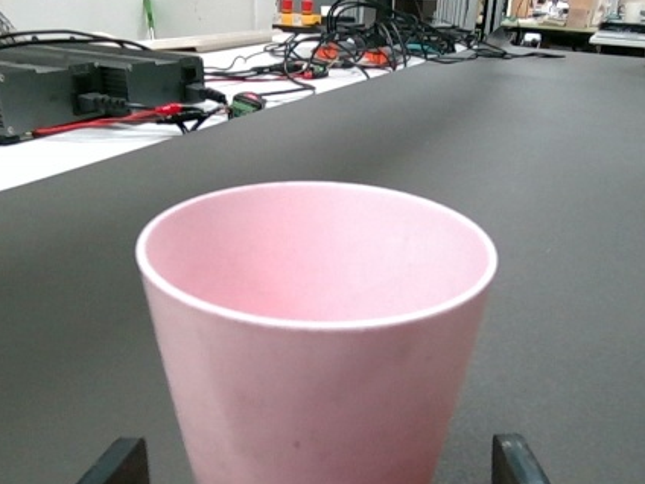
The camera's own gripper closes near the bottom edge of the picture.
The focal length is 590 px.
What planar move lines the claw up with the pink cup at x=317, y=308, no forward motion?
left 0.1 inches; up 1.8 inches
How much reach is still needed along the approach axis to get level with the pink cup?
approximately 0.2 inches
